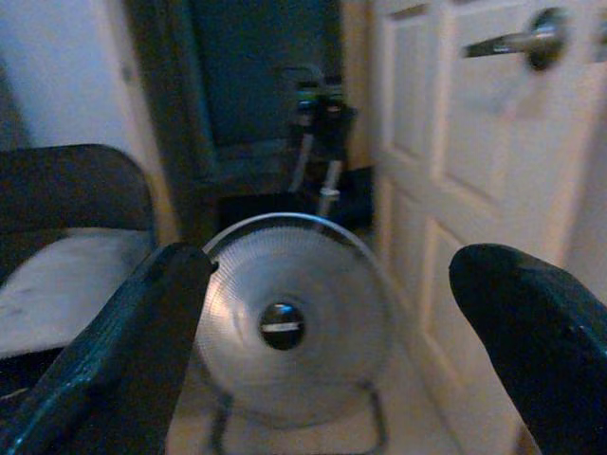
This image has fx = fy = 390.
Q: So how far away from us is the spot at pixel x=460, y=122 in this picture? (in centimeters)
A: 67.7 centimeters.
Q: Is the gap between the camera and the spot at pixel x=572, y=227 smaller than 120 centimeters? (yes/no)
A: Yes.
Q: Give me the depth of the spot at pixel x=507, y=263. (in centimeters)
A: 8.3 centimeters.
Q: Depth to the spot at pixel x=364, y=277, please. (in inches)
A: 30.3 inches.
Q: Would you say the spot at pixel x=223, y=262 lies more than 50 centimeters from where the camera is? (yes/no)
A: Yes.
